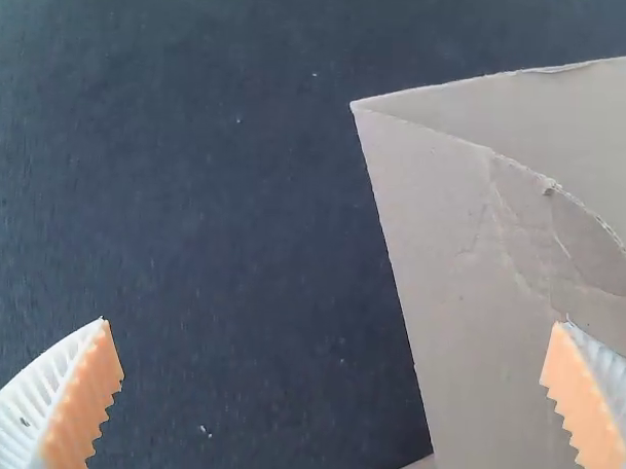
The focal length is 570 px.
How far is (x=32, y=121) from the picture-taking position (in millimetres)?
313

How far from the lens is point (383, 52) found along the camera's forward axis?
0.37 meters

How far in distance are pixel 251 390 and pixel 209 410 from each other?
2.3 centimetres

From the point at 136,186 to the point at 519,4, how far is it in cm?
35.0

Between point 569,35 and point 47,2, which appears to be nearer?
point 47,2

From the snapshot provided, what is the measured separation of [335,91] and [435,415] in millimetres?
204

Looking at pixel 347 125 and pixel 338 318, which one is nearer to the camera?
pixel 338 318

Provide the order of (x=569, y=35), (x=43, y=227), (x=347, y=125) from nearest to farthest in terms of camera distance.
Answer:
(x=43, y=227) < (x=347, y=125) < (x=569, y=35)

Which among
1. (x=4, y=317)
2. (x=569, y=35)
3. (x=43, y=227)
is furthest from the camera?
(x=569, y=35)

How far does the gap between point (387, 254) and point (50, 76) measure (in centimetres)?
25.0

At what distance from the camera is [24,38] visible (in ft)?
1.13

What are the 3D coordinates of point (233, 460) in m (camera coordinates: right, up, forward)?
(-0.038, -0.107, 0.248)

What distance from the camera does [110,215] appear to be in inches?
11.54

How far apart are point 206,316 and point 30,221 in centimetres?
11.9

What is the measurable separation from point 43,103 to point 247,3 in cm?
16.2

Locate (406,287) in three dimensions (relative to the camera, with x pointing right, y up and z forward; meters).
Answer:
(0.050, -0.028, 0.301)

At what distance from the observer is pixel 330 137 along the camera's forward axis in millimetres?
334

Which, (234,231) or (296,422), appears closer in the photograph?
(296,422)

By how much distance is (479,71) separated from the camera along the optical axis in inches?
14.89

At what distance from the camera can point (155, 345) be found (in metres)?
0.27

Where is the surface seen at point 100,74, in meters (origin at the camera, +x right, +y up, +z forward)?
(-0.141, 0.105, 0.335)

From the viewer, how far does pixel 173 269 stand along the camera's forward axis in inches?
11.22

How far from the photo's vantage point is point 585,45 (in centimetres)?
41.9
